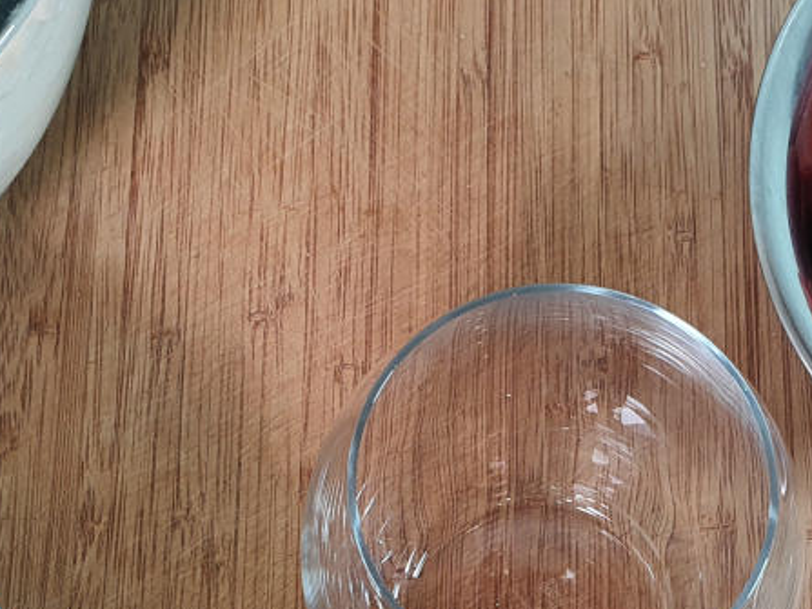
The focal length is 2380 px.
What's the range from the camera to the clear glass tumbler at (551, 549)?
Roughly 44.4 cm
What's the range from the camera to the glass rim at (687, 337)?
Roughly 41.8 cm
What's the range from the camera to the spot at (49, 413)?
Roughly 45.1 cm
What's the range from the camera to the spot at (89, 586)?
Roughly 44.2 cm
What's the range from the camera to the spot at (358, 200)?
Roughly 46.4 cm
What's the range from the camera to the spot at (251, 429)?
Roughly 45.1 cm
